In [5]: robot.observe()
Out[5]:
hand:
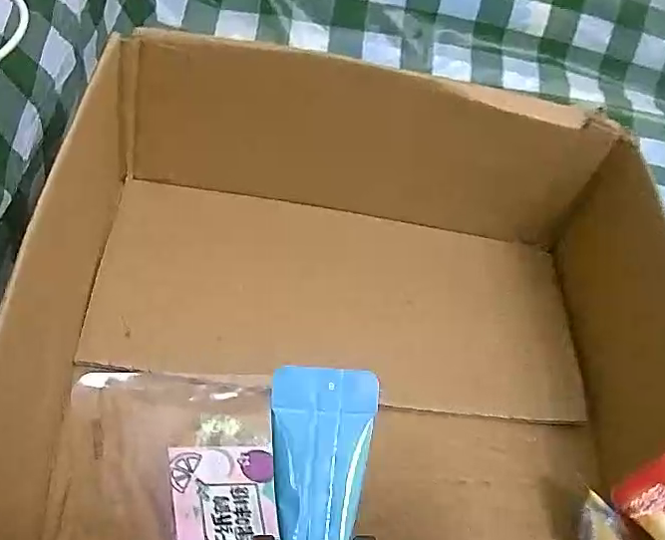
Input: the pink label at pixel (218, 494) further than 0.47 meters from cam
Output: No
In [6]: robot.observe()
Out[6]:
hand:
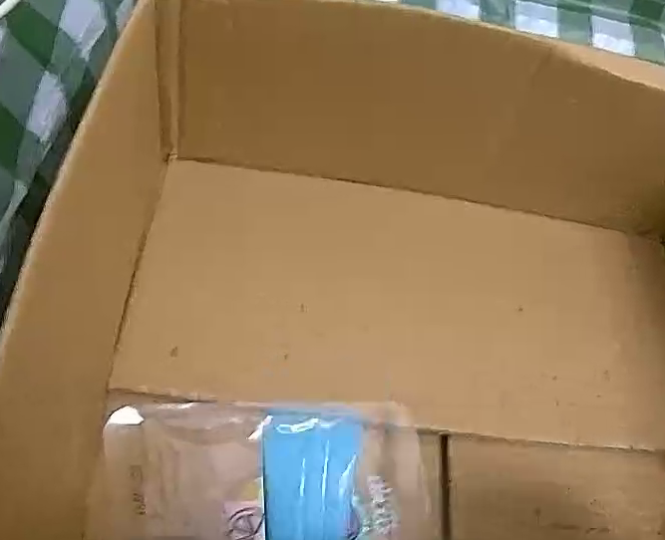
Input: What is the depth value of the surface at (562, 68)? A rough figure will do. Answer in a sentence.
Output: Measured from the camera, the surface at (562, 68) is 0.30 meters away.
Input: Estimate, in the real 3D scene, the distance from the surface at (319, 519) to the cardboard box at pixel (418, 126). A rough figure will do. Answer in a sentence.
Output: The distance of the surface at (319, 519) from the cardboard box at pixel (418, 126) is about 0.18 meters.
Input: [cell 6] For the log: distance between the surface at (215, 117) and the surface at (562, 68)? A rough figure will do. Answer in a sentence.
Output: Measured in 3D, the distance from the surface at (215, 117) to the surface at (562, 68) is 0.16 meters.
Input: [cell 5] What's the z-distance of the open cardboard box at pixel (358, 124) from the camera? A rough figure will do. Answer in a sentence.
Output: Looking through the camera, the open cardboard box at pixel (358, 124) is about 0.39 meters away.
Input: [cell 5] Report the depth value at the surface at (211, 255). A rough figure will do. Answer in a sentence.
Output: The z-distance from the camera to the surface at (211, 255) is 0.39 meters.
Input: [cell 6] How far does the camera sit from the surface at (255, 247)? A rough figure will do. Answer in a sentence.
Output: The z-distance from the camera to the surface at (255, 247) is 0.33 meters.
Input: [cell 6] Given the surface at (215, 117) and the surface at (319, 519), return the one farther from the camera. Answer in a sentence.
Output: When the surface at (215, 117) and the surface at (319, 519) are compared by camera distance, the farther is the surface at (215, 117).
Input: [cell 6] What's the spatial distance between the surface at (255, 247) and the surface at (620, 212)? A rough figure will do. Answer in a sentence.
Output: The direct distance between the surface at (255, 247) and the surface at (620, 212) works out to 0.19 meters.
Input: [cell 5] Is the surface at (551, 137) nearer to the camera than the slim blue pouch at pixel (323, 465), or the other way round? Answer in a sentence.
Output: Checking the slim blue pouch at pixel (323, 465) against the surface at (551, 137), the one with less depth is the slim blue pouch at pixel (323, 465).
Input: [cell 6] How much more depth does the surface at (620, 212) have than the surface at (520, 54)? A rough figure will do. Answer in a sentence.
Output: The surface at (620, 212) is more remote from the camera than the surface at (520, 54) by 0.06 meters.
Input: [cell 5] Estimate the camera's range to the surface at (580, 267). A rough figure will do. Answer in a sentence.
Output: The surface at (580, 267) lies at roughly 0.41 meters from the camera.
